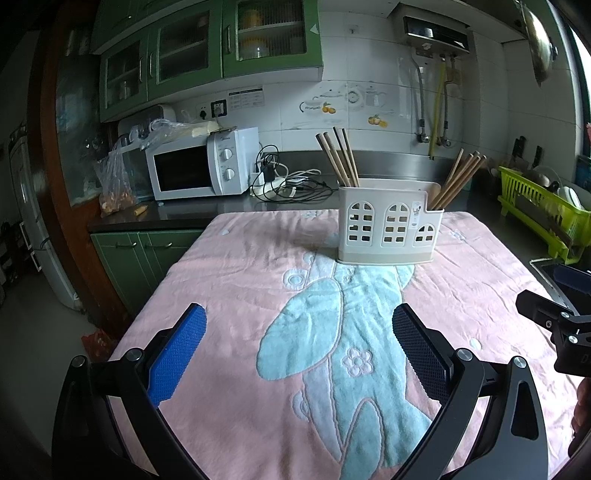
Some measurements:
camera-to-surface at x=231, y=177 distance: 80.2 centimeters
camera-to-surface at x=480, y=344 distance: 21.6 centimeters
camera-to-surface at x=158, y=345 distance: 6.8 centimeters
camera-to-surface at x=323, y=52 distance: 82.5 centimeters
